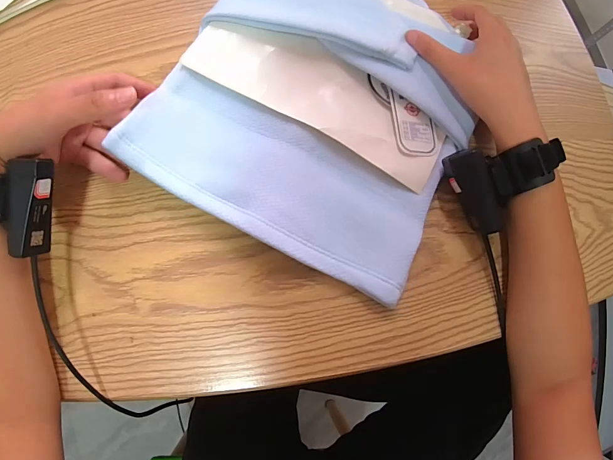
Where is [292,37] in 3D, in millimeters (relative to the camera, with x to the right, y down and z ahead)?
(-7, -169, 311)

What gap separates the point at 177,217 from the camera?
29.5 cm

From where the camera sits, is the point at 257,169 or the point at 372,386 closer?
the point at 257,169

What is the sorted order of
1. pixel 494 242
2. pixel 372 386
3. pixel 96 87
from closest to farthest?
1. pixel 96 87
2. pixel 494 242
3. pixel 372 386

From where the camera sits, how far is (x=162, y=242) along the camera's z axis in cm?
29.2

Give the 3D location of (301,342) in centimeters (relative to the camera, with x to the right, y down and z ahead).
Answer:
(-0.2, 8.8, 29.5)

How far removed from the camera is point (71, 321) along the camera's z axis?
10.79 inches

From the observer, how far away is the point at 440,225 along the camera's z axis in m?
0.319

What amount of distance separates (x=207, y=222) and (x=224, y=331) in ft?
0.287

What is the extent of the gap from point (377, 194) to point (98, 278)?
23.6 cm

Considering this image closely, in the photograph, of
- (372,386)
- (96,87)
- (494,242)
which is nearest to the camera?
(96,87)

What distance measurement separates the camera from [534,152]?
0.850ft

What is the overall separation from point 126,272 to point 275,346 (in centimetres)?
13.4

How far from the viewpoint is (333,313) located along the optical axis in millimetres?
301

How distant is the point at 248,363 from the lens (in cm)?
28.8

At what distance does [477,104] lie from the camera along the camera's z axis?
0.286 meters

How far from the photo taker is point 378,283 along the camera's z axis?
295mm

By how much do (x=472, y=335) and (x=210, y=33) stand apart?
350 millimetres

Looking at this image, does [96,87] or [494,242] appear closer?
[96,87]

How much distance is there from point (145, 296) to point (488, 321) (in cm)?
29.7

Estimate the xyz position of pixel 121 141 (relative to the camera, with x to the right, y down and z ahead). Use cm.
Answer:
(-13.9, -6.9, 26.6)

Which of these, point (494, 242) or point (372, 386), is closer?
point (494, 242)

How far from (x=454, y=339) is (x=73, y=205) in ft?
1.146
